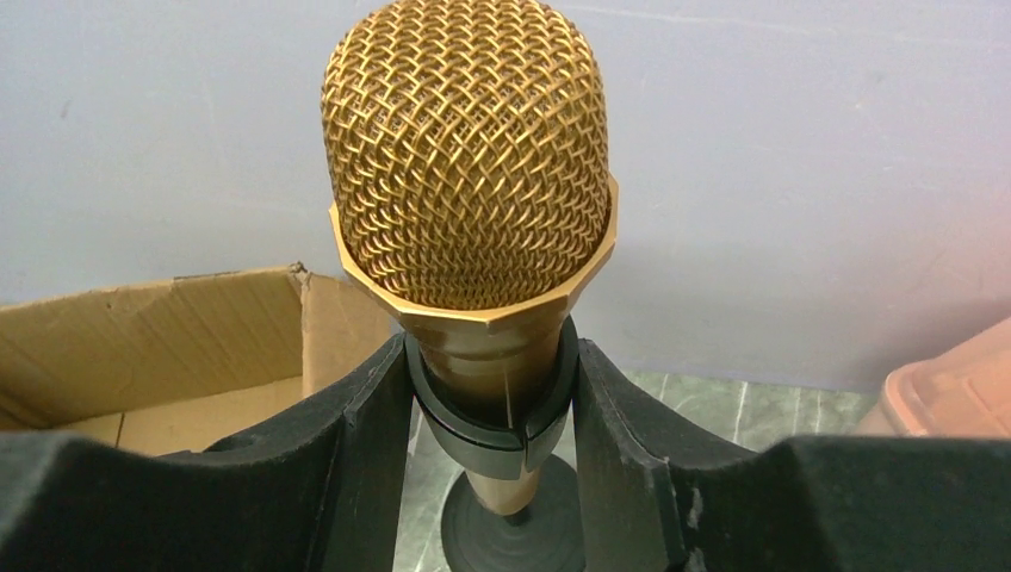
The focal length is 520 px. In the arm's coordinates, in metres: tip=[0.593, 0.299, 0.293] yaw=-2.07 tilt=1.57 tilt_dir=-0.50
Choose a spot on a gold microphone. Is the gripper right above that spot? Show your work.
Gold microphone: pixel (475, 209)
Spot straight below the gripper: (494, 348)
Offset right in the image ≈ 0.002 m
Offset up in the image ≈ -0.024 m (as if seen from straight overhead; perspective puts the point's pixel above the landing spot)
Image right, in the arm's axes = (cos(yaw), sin(yaw)) = (cos(-2.07), sin(-2.07)) = (-0.479, -0.878)
Image up, in the arm's axes = (-sin(yaw), cos(yaw)) = (0.878, -0.479)
Move = offset right × image right + offset up × image up = 0.002 × (-0.479, -0.878) + (-0.024) × (0.878, -0.479) = (-0.022, 0.010) m
Target = tip + move = (0.593, 0.299) + (-0.022, 0.010) = (0.571, 0.309) m
Length of the move = √((-0.022)² + 0.010²) = 0.024 m
Lined up (within 0.02 m)? 0.024 ≥ 0.02, so no
